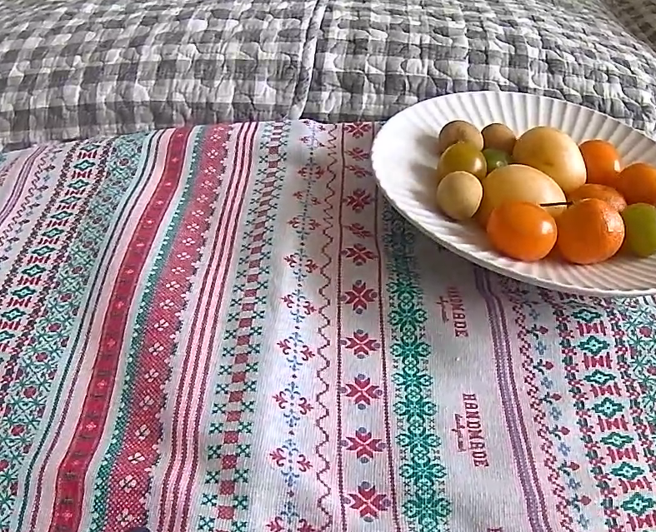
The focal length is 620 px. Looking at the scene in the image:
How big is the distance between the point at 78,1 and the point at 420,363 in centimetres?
49.3

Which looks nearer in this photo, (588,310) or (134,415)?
(134,415)

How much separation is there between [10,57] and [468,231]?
0.409m

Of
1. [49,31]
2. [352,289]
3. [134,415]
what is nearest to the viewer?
[134,415]

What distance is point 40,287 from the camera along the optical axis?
1.078 ft

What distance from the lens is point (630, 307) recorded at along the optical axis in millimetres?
301

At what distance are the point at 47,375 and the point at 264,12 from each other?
336mm

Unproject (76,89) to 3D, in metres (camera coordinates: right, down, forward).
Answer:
(-0.192, -0.144, 0.442)

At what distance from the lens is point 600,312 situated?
0.969 ft

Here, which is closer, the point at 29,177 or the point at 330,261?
the point at 330,261

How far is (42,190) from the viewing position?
40.4cm

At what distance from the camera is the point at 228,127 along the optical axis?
43.2 cm

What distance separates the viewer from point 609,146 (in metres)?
0.364

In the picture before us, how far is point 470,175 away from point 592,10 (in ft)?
1.443

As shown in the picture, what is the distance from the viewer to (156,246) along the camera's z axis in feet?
1.123

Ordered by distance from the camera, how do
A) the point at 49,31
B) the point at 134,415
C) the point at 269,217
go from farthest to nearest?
the point at 49,31 → the point at 269,217 → the point at 134,415

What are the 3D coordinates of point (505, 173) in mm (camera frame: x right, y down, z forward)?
(96, -53, 331)

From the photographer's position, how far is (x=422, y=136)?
38.5 centimetres

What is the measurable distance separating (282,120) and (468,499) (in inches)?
12.09

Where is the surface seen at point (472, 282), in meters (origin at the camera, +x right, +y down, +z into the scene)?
(0.075, 0.008, 0.321)

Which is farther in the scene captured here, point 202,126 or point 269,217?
point 202,126

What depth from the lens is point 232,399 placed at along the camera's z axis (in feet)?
0.852

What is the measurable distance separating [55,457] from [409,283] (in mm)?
189
